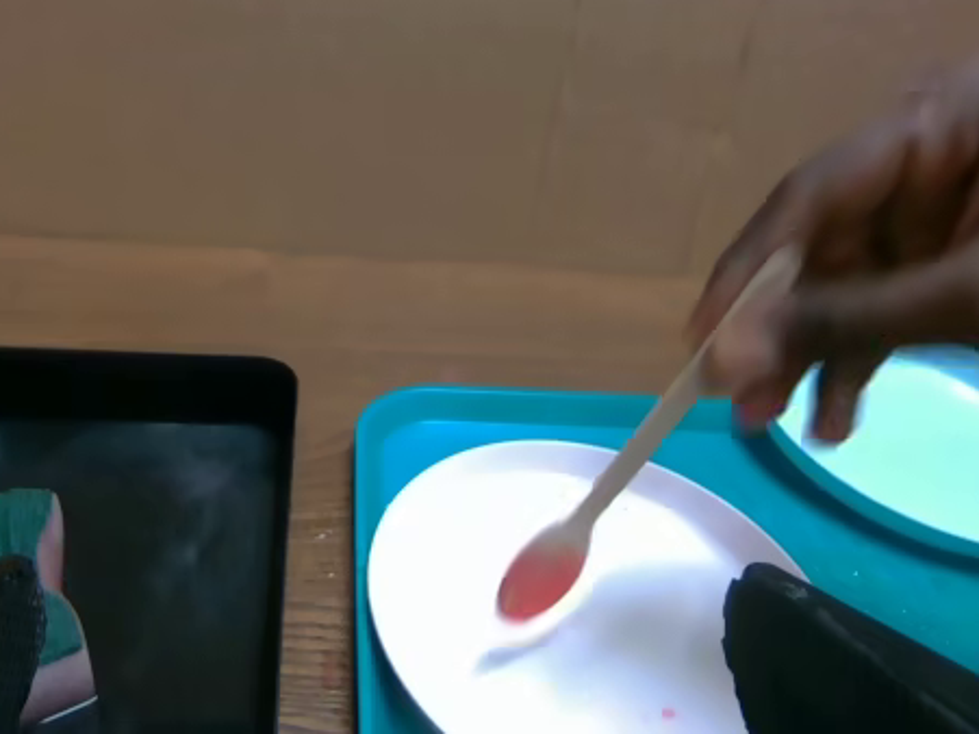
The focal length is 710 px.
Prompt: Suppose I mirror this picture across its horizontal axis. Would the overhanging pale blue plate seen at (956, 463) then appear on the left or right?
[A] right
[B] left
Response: A

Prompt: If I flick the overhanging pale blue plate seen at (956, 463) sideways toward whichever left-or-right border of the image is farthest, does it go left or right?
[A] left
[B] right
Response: A

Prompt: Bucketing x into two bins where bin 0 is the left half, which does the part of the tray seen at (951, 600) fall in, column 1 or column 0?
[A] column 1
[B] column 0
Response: A

